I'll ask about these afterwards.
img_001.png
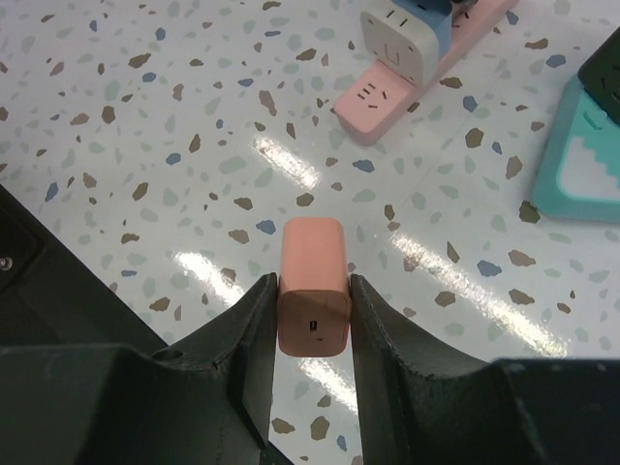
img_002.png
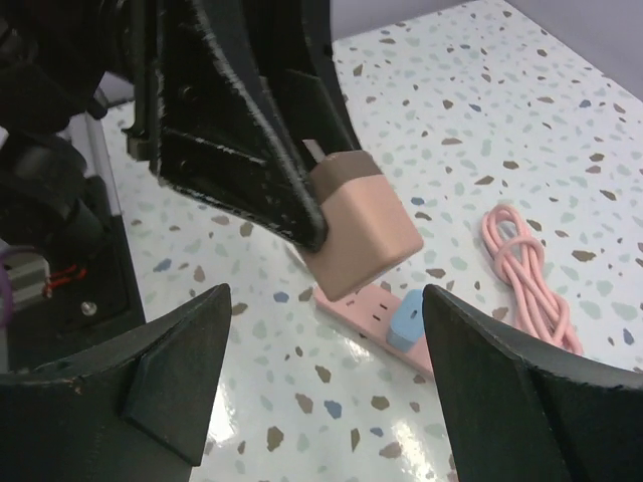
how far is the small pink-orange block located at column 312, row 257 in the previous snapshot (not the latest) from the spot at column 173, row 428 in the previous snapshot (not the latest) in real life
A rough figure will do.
102mm

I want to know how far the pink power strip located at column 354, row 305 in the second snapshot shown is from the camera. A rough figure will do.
372mm

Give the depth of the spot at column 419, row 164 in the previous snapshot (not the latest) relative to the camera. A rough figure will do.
331mm

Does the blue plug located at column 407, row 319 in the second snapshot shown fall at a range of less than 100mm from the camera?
No

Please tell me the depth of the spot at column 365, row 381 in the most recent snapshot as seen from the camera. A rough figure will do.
363mm

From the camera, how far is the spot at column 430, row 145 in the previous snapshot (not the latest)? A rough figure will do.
333mm

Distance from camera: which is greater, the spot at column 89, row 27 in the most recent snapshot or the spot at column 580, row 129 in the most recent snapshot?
The spot at column 580, row 129 in the most recent snapshot

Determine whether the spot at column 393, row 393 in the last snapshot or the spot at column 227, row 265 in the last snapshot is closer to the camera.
The spot at column 393, row 393 in the last snapshot

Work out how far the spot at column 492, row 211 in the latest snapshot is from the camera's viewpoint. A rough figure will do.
420mm

